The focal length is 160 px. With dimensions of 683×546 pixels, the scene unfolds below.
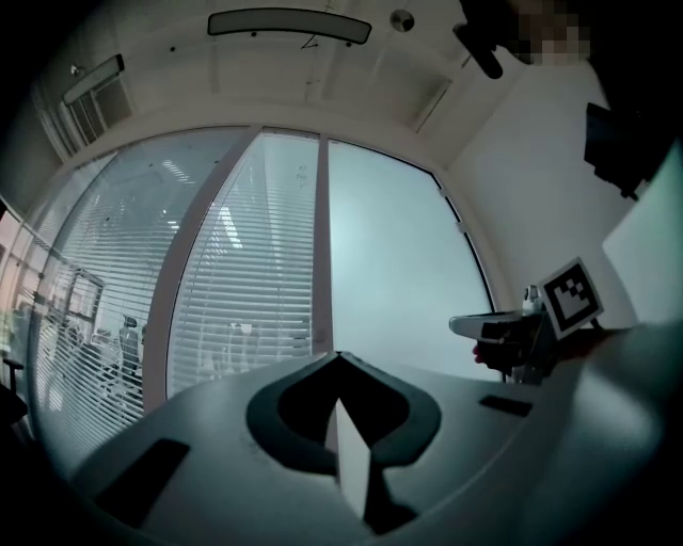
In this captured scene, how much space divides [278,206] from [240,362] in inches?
19.99

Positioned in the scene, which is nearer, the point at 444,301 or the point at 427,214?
the point at 444,301

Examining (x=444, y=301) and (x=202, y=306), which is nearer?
(x=202, y=306)

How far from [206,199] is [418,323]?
2.910ft

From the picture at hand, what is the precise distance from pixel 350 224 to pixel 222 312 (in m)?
0.518

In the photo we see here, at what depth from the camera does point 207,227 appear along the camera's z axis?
0.429 meters

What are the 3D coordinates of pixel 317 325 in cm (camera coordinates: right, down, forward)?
(-6.4, 13.9, 40.9)

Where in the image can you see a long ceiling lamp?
[288, 25]

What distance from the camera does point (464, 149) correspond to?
1.014 metres

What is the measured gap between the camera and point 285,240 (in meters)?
0.491

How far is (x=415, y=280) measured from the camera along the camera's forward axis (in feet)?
1.928

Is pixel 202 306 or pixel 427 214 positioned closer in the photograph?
pixel 202 306

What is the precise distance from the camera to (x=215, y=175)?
1.672ft

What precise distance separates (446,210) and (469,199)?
41.1 centimetres

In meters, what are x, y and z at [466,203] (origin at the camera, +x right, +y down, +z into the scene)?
(1.013, -0.569, 1.052)

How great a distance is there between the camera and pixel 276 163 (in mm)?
637

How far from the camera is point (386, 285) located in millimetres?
543

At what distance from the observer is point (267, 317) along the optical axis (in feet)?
1.280
